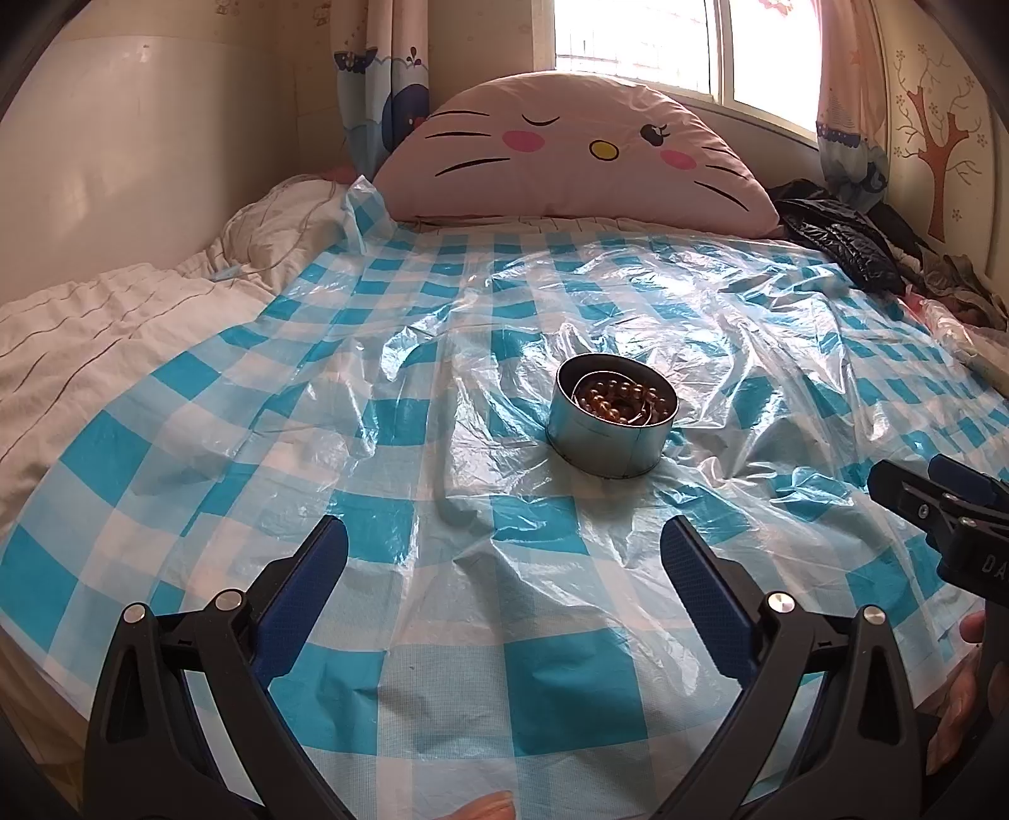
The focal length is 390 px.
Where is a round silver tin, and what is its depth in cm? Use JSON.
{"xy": [600, 448], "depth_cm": 26.2}
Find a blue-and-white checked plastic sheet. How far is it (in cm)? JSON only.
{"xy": [502, 633], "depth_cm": 15.7}
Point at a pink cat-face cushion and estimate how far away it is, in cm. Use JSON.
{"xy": [548, 143], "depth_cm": 76.6}
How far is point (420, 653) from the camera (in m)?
0.146
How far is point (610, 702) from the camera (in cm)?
12.1
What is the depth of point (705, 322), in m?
0.444
